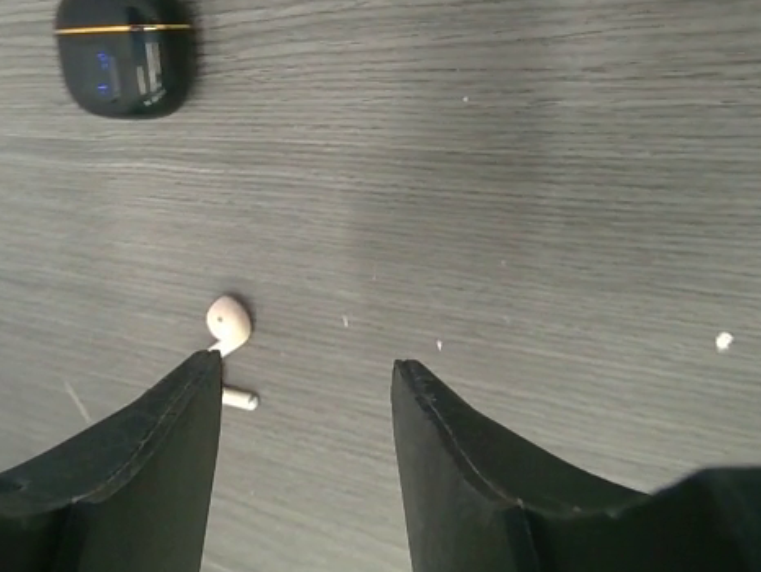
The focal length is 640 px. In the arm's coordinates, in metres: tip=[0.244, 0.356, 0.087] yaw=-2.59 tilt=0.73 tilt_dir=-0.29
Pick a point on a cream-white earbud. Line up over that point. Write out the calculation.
Cream-white earbud: pixel (227, 319)
Spot straight below the gripper: (421, 288)
Offset right in the picture: about -0.071 m
Offset up in the picture: about -0.022 m
Picture right, in the arm's axes = (cos(yaw), sin(yaw)) = (cos(-2.59), sin(-2.59)) = (-0.852, -0.524)
Picture up, in the arm's axes = (-sin(yaw), cos(yaw)) = (0.524, -0.852)
Move = offset right * picture right + offset up * picture up = -0.071 * (-0.852, -0.524) + (-0.022) * (0.524, -0.852) = (0.049, 0.056) m
Target = tip + move = (0.244, 0.356) + (0.049, 0.056) = (0.293, 0.412) m
Length of the move = sqrt(0.049^2 + 0.056^2) = 0.074 m
Already lined up (within 0.02 m)? 0.074 >= 0.02, so no
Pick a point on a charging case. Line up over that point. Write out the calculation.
Charging case: pixel (123, 30)
Spot straight below the gripper: (421, 288)
Offset right in the picture: about -0.095 m
Offset up in the picture: about 0.078 m
Picture right, in the arm's axes = (cos(yaw), sin(yaw)) = (cos(-2.59), sin(-2.59)) = (-0.852, -0.524)
Picture up, in the arm's axes = (-sin(yaw), cos(yaw)) = (0.524, -0.852)
Move = offset right * picture right + offset up * picture up = -0.095 * (-0.852, -0.524) + 0.078 * (0.524, -0.852) = (0.122, -0.017) m
Target = tip + move = (0.244, 0.356) + (0.122, -0.017) = (0.366, 0.339) m
Length of the move = sqrt(0.122^2 + (-0.017)^2) = 0.123 m
Already lined up (within 0.02 m)? 0.123 >= 0.02, so no
